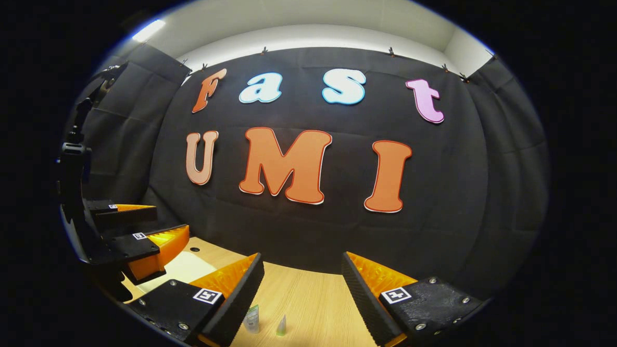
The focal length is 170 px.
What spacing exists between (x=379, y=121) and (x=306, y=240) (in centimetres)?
63.6

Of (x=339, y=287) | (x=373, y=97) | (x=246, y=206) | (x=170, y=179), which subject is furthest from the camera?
(x=170, y=179)

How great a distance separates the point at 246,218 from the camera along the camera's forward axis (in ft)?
2.324

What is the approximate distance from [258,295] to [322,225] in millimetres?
403

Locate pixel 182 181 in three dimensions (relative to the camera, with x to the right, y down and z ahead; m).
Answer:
(-0.750, 0.040, 0.795)

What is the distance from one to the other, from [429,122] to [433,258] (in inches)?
28.28

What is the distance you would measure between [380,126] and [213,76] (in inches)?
43.60

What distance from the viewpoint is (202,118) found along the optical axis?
79.6cm

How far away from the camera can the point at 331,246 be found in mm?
639

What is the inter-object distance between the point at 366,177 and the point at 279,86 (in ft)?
2.045

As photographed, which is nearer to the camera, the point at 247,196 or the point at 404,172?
the point at 404,172

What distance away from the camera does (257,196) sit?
694mm

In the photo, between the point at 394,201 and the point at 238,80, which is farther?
the point at 238,80

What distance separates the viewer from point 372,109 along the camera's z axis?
2.026 ft

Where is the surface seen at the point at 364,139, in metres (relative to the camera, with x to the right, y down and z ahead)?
(0.218, -0.153, 0.622)

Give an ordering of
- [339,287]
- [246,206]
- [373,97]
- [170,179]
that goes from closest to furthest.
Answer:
1. [339,287]
2. [373,97]
3. [246,206]
4. [170,179]

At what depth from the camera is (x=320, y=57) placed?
0.677 m

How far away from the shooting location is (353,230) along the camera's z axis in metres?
0.621

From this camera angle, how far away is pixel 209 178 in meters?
0.748

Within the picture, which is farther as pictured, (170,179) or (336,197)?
(170,179)

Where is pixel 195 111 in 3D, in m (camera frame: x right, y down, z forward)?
(-0.713, -0.465, 0.823)

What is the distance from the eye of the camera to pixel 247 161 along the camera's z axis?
0.708 m

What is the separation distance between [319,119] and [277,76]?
14.89 inches
